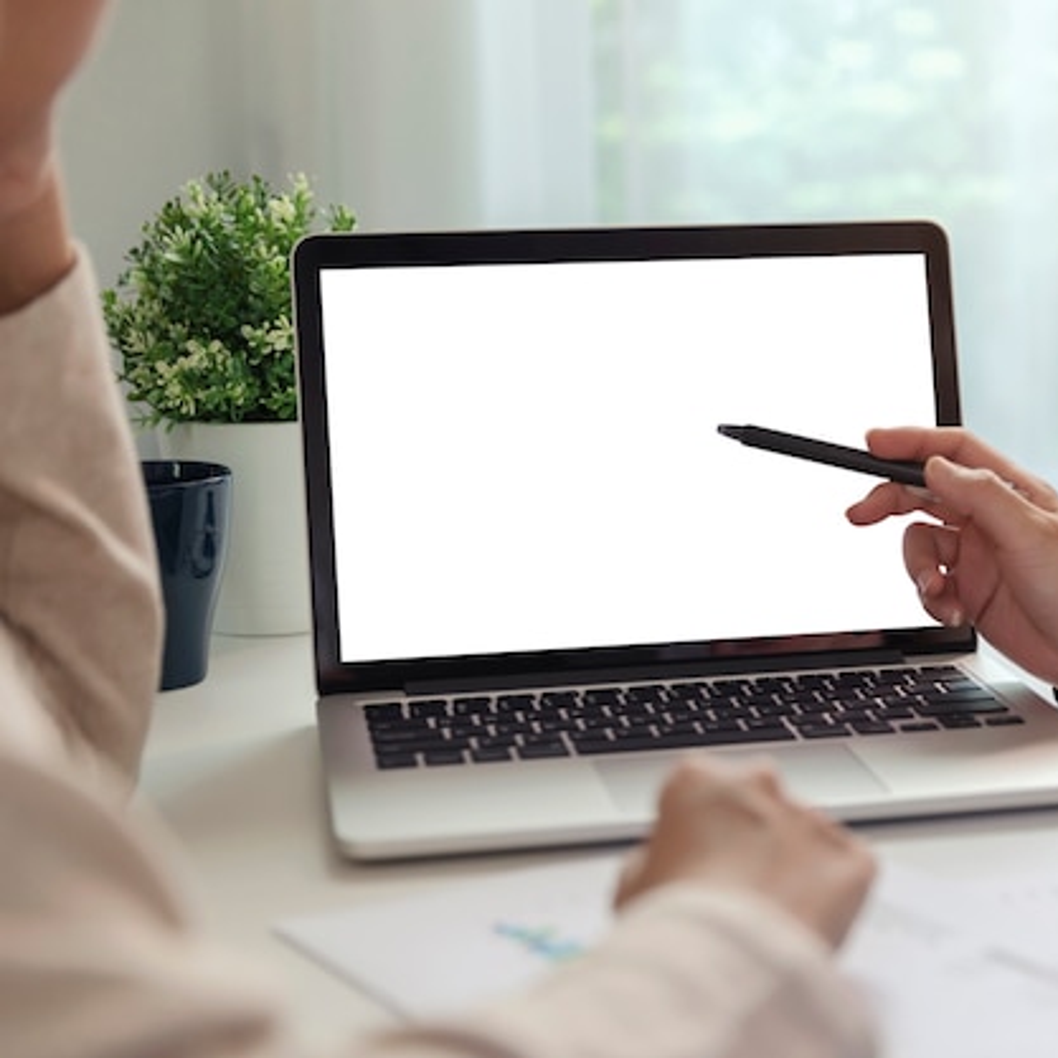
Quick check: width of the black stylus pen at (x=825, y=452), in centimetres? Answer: The width of the black stylus pen at (x=825, y=452) is 0.9 cm.
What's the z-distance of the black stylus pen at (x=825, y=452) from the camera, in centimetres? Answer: Seen from the camera, the black stylus pen at (x=825, y=452) lies at a depth of 127.6 cm.
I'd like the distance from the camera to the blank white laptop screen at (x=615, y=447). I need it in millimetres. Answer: The camera is separated from the blank white laptop screen at (x=615, y=447) by 1305 mm.
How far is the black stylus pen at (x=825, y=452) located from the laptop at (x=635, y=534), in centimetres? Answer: Between the black stylus pen at (x=825, y=452) and the laptop at (x=635, y=534), the distance is 9.1 cm.
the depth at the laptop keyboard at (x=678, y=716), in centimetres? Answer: The laptop keyboard at (x=678, y=716) sits 121.7 cm from the camera.
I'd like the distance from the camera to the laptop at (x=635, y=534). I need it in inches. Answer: The laptop at (x=635, y=534) appears at a camera distance of 51.2 in.
